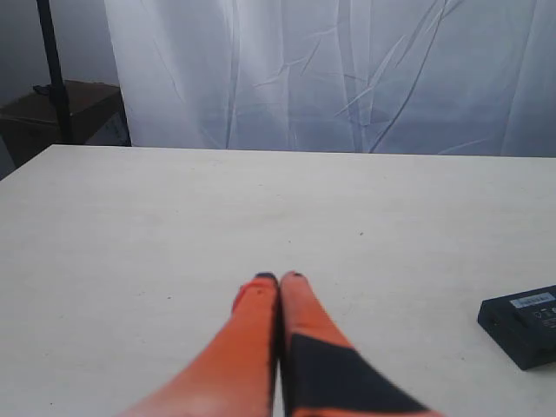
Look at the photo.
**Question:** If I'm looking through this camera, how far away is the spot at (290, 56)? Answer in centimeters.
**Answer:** I'd say 74.9 cm.

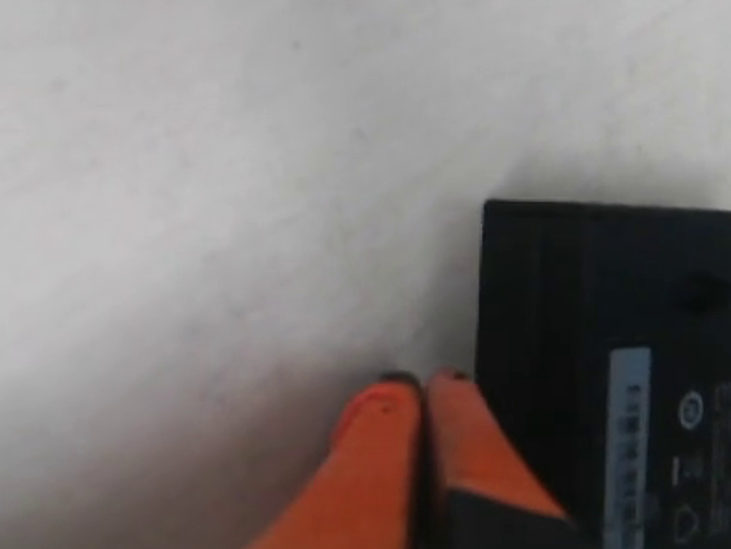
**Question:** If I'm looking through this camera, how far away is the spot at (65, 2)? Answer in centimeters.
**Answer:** I'd say 9.9 cm.

